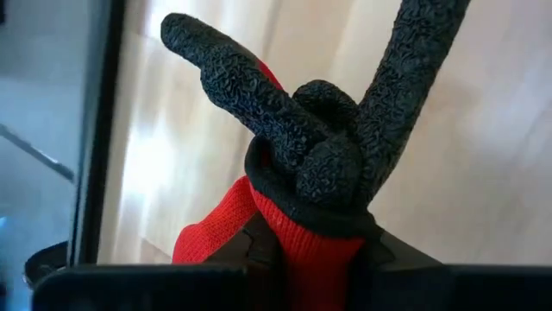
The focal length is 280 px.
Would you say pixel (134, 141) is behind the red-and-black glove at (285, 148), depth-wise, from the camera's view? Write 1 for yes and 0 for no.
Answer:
1
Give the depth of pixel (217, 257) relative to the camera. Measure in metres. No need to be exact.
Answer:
About 0.06 m from the camera.
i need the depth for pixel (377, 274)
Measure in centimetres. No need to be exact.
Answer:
6 cm, roughly.
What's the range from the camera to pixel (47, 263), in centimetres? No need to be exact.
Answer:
About 30 cm from the camera.
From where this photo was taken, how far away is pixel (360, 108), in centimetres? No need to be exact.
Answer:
Pixel (360, 108) sits about 7 cm away.
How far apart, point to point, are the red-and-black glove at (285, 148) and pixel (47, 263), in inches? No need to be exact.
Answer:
About 14 in, straight-line.
